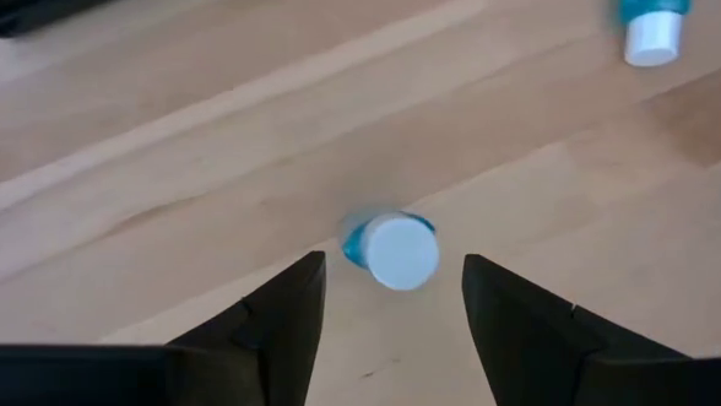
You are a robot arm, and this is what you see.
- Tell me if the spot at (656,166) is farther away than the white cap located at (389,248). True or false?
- True
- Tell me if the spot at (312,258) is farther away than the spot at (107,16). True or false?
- False
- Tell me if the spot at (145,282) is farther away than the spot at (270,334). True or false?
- True
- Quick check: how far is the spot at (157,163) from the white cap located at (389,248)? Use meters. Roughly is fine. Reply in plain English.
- roughly 0.15 m
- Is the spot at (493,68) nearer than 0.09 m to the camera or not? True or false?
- False
